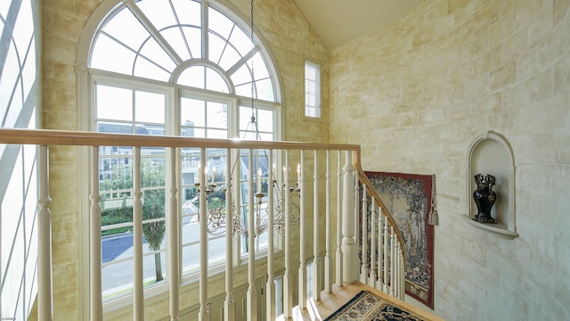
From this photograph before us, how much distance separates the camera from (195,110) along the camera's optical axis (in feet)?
10.6

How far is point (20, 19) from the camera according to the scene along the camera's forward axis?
5.09 feet

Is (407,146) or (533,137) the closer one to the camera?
(533,137)

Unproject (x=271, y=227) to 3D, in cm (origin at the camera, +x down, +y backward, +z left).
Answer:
(34, -121, 7)

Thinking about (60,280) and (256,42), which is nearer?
(60,280)

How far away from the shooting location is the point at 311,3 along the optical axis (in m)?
4.13

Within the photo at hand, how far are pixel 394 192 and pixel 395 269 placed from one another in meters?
1.72

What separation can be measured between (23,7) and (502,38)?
4032 mm

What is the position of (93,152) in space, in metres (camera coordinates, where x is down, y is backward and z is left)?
(-0.02, -0.78, 0.62)

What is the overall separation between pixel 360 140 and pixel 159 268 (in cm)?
357

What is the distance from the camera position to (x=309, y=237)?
4246mm

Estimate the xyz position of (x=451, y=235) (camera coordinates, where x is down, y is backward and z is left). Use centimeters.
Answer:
(98, -312, -216)

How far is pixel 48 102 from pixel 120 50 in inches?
36.2

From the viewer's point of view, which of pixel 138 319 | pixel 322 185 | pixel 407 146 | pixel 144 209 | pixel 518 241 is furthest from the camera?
pixel 322 185

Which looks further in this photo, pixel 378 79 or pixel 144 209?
pixel 378 79

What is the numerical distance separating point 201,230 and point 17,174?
131 centimetres

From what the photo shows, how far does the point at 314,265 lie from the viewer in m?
1.49

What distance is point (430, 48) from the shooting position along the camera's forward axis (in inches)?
131

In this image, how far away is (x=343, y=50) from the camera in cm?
453

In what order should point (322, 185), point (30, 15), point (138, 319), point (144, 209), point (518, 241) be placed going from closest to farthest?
point (138, 319)
point (30, 15)
point (518, 241)
point (144, 209)
point (322, 185)

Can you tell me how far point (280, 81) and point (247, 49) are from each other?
28.2 inches

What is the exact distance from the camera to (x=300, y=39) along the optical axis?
4.36 metres

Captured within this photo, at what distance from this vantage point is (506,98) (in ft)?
7.82
